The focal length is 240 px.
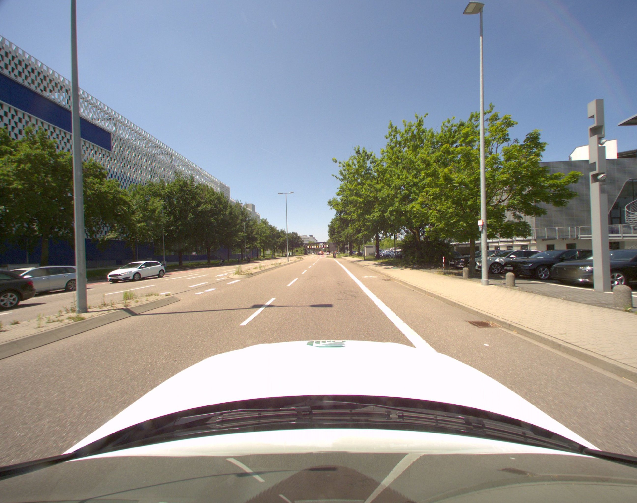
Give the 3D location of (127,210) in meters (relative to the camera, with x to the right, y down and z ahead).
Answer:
(-19.93, -3.94, 24.26)

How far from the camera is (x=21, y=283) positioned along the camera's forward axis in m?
8.37

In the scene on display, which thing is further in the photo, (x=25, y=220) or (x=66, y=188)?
(x=66, y=188)

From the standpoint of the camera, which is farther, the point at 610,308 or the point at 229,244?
the point at 229,244

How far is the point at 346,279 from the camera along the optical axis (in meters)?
13.1

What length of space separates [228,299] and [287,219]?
1112 inches

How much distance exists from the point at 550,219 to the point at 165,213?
180 ft

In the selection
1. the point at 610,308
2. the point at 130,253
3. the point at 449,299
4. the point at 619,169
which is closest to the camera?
the point at 610,308

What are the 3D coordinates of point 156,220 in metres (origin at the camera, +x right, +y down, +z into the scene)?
(-21.80, -3.88, 31.20)

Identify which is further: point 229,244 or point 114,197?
point 229,244

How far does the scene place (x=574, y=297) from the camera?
6.22m

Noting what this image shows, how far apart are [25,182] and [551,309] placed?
3056cm

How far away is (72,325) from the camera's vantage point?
4.68 metres

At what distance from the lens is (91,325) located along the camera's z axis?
4909 mm

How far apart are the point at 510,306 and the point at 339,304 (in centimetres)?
421

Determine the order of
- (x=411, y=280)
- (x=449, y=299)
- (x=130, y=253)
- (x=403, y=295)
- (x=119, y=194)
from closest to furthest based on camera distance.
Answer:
(x=449, y=299) → (x=403, y=295) → (x=411, y=280) → (x=119, y=194) → (x=130, y=253)

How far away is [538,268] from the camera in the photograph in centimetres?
1075

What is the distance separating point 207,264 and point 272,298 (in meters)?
48.9

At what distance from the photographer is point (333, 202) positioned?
1351 inches

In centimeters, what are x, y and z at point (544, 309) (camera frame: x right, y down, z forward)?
(497, 131, 533)

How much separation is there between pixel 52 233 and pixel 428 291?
31.8m

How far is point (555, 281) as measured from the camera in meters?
9.92

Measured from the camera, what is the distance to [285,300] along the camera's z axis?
301 inches
